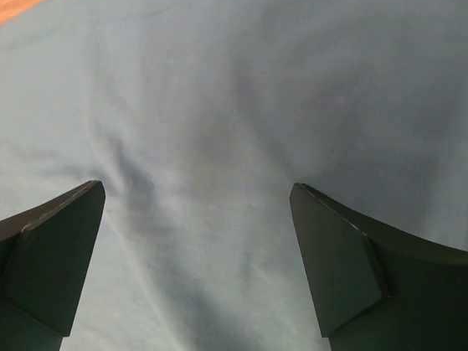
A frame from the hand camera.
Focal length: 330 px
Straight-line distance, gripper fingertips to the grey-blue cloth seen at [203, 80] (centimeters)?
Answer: 5.7 centimeters
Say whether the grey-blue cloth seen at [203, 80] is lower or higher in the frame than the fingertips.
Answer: higher
